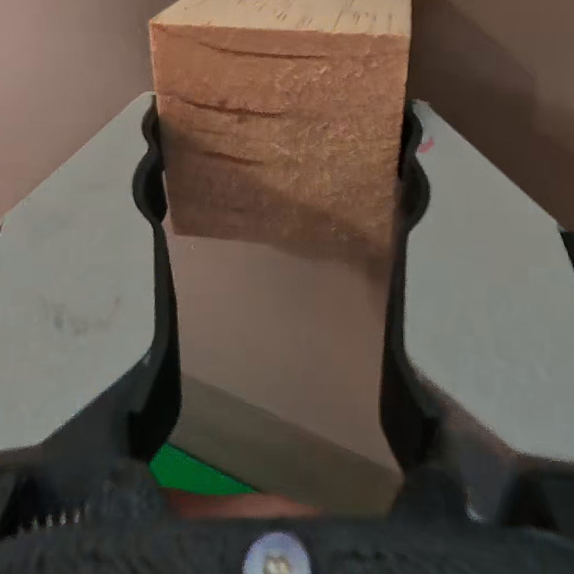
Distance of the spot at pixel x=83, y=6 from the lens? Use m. 0.202
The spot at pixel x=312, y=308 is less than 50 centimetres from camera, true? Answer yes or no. yes
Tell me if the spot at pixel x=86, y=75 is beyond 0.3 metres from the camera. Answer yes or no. no
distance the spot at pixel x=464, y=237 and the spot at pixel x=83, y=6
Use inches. 7.1
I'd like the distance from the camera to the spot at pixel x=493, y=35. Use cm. 15.4
